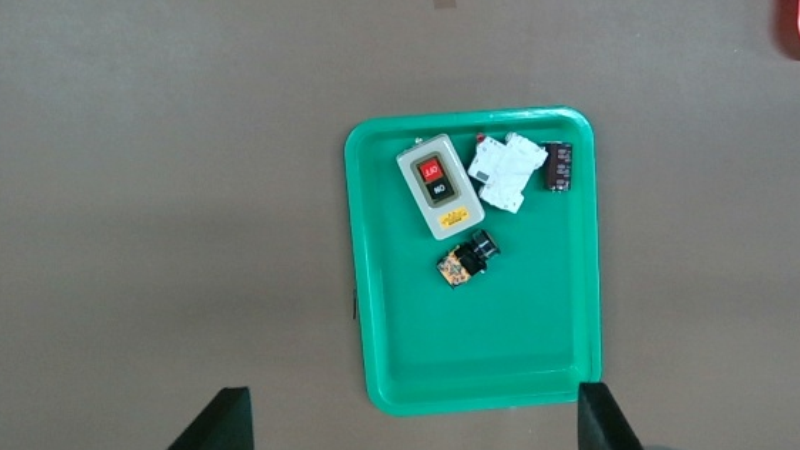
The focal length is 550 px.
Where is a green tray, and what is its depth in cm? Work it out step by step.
Location: (510, 338)
Opposite edges: (466, 113), (489, 408)
Apparent size = sqrt((489 - 466)**2 + (408 - 113)**2) = 296 px
Real size ~ 33.3 cm
Depth = focal length * real size / apparent size = 550 * 33.3 / 296 = 61.9 cm
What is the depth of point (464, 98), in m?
0.598
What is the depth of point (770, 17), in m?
0.598
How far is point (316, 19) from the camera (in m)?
0.580
